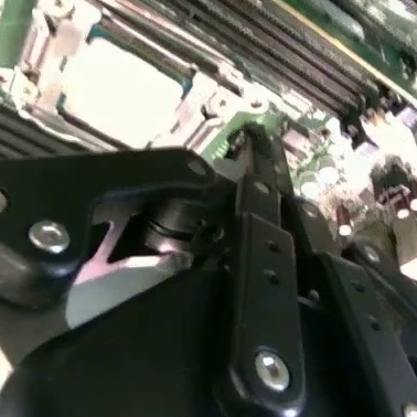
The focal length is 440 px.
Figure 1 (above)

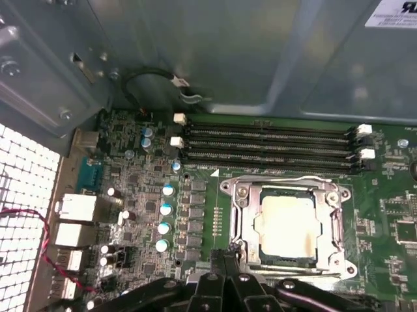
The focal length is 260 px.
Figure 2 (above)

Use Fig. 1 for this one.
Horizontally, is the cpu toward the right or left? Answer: left
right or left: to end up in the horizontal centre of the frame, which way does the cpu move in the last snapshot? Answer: left
